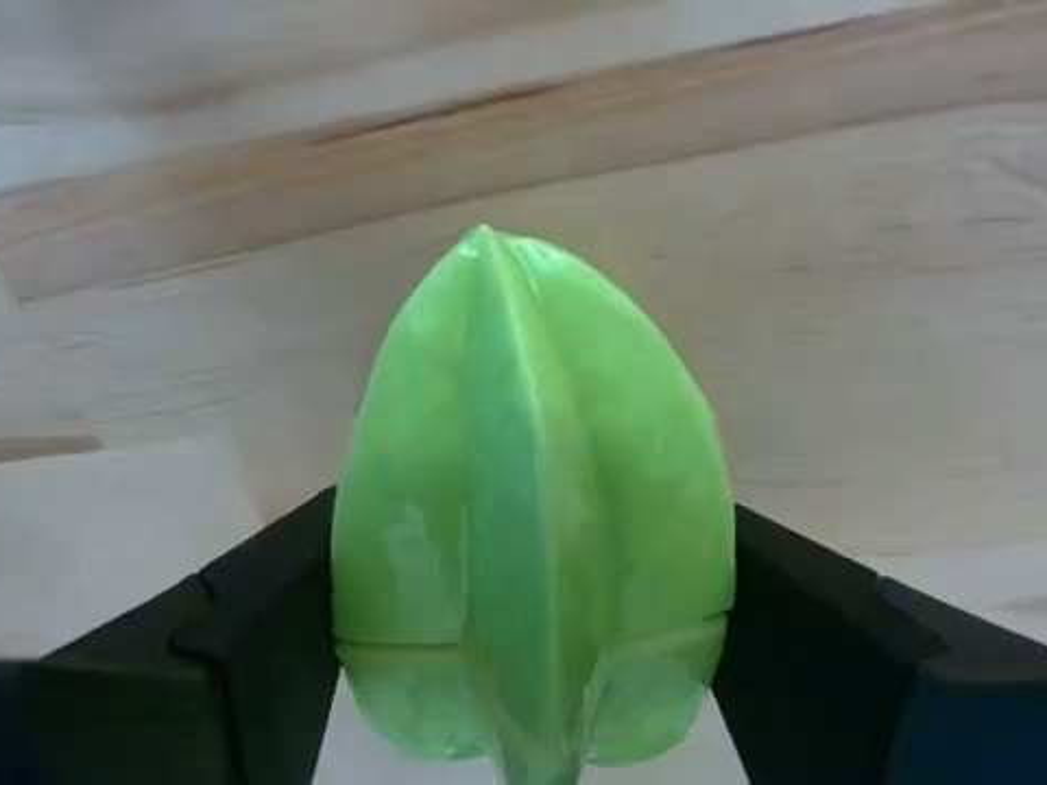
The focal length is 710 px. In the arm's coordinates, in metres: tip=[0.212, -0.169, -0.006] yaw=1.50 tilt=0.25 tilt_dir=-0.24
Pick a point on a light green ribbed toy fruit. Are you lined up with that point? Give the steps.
Light green ribbed toy fruit: at (533, 524)
Spot straight below the gripper: (528, 522)
Offset right in the image ≈ -0.001 m
Offset up in the image ≈ 0.024 m
Image right, in the arm's axes = (cos(yaw), sin(yaw)) = (cos(1.50), sin(1.50)) = (0.071, 0.997)
Image up, in the arm's axes = (-sin(yaw), cos(yaw)) = (-0.997, 0.071)
Move = offset right × image right + offset up × image up = -0.001 × (0.071, 0.997) + 0.024 × (-0.997, 0.071) = (-0.024, 0.001) m
Goal = tip + move = (0.212, -0.169) + (-0.024, 0.001) = (0.188, -0.168) m
Length of the move = √((-0.024)² + 0.001²) = 0.024 m
Lined up (within 0.02 m)? 0.024 ≥ 0.02, so no
